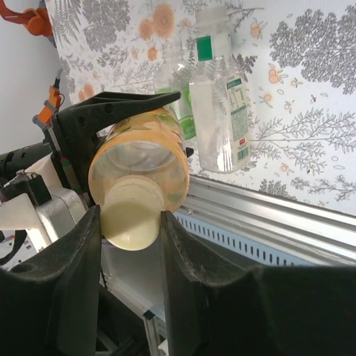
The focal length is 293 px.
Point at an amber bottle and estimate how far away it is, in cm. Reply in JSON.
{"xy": [141, 159], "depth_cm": 17.9}
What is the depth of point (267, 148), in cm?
39.7
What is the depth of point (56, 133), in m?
0.205
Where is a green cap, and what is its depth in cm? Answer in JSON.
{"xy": [205, 48], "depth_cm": 35.2}
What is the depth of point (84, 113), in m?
0.206
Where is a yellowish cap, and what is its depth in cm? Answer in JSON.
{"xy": [133, 207], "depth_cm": 13.9}
